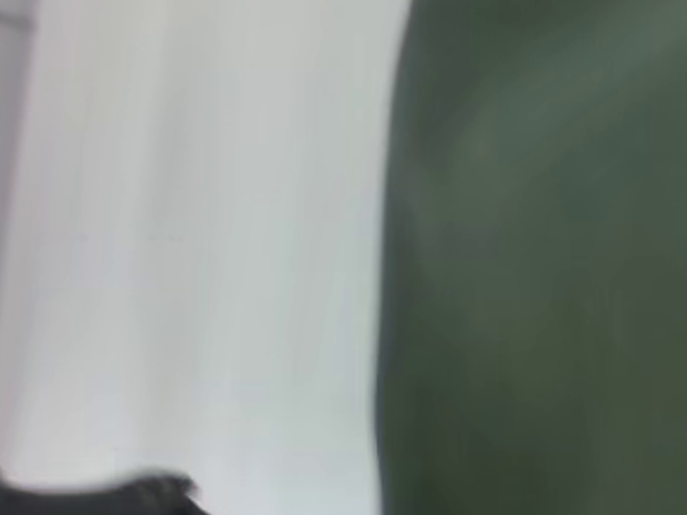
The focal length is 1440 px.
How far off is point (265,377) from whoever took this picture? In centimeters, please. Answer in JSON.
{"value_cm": 52.1}
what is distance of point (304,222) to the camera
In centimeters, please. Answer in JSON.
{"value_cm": 51.4}
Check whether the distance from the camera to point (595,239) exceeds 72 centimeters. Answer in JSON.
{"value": false}
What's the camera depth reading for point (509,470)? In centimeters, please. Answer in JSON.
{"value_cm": 35.7}
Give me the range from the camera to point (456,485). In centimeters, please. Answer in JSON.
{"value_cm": 37.5}
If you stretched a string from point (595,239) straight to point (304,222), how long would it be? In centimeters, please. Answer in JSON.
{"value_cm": 18.9}
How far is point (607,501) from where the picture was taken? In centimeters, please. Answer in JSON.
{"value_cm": 32.3}
